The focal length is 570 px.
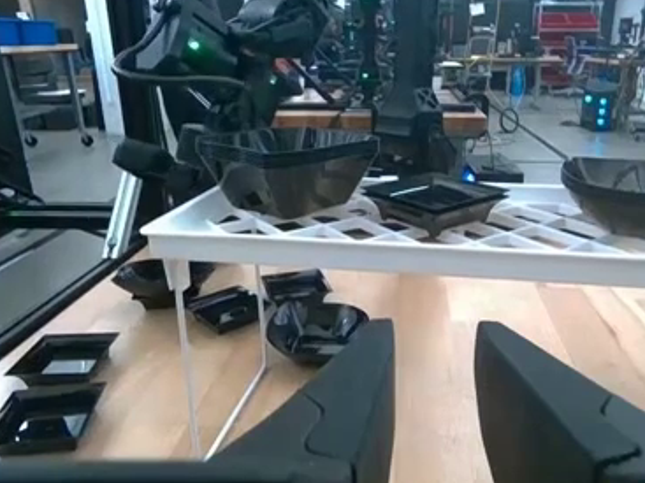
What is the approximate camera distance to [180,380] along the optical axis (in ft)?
1.450

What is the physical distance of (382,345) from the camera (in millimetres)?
90

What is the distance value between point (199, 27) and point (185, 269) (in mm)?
272

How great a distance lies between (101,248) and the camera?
77.5 centimetres

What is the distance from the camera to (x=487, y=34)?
153.19 inches

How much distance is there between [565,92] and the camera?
12.775 ft

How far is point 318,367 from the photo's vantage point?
1.456 feet

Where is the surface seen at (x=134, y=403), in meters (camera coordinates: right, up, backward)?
(-0.132, -0.115, -0.416)

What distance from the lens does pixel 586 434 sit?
0.199 feet

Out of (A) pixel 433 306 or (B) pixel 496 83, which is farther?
(B) pixel 496 83

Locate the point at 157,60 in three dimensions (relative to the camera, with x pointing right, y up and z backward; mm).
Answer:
(-133, 147, -488)

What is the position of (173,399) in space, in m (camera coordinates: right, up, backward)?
(-0.105, -0.113, -0.417)

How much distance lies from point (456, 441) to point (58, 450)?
250 mm

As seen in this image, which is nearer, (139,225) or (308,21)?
(308,21)

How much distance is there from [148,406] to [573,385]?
38.5cm

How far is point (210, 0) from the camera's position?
525 millimetres

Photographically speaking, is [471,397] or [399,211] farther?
[471,397]

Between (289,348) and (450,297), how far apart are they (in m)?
0.191

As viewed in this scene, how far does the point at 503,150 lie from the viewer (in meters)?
3.245

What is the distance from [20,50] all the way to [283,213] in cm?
385.4

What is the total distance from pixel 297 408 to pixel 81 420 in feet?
1.196

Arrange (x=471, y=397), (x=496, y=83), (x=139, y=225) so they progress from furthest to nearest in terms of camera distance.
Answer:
1. (x=496, y=83)
2. (x=139, y=225)
3. (x=471, y=397)

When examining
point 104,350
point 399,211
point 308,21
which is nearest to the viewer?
point 399,211
